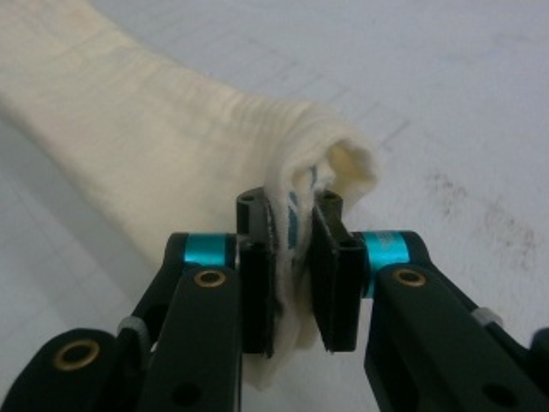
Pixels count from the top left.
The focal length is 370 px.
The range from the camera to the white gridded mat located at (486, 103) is 8.0 inches.
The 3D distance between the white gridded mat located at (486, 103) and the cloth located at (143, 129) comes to 6.8 inches.
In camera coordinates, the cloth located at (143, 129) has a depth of 5.5 inches.
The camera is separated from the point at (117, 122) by 5.6 inches.
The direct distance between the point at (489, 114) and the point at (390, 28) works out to 3.7 inches.
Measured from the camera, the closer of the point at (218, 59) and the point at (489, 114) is the point at (489, 114).
